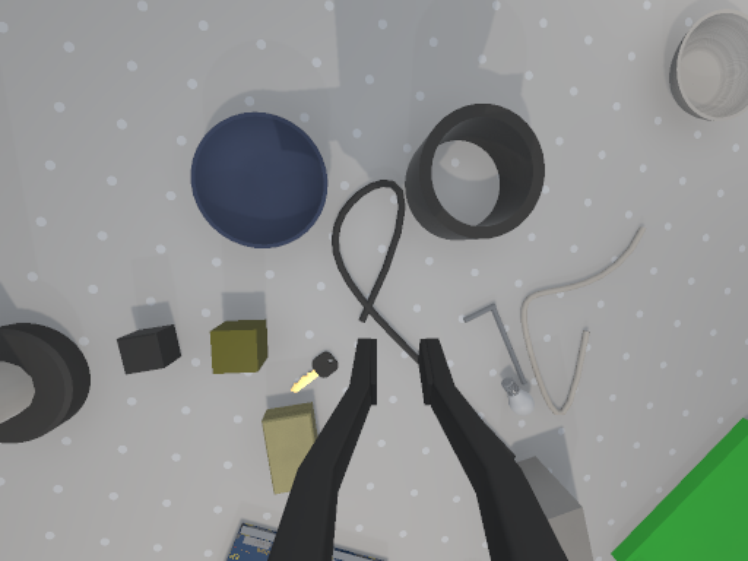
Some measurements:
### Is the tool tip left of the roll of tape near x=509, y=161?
yep

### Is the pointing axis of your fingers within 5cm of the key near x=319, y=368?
nope

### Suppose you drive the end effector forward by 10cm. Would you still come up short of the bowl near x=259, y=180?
yep

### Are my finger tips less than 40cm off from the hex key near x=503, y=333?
yep

